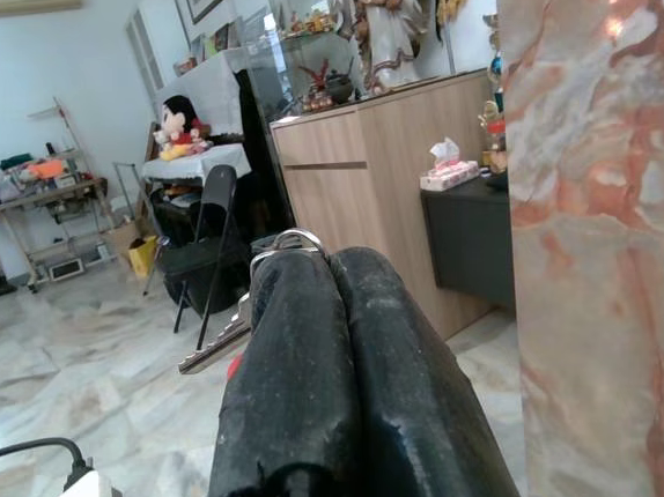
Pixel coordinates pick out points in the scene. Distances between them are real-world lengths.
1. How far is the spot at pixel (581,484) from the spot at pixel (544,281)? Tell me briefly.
Straight line: 0.261 metres.
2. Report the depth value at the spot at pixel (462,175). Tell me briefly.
It's about 1.373 metres away.
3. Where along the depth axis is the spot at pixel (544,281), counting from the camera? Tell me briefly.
It's about 0.486 metres away.
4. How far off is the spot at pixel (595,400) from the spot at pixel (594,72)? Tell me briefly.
I get 0.325 metres.
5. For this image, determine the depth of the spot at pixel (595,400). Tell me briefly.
Estimated at 0.485 metres.
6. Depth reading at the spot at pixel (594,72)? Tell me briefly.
I'd estimate 0.372 metres.
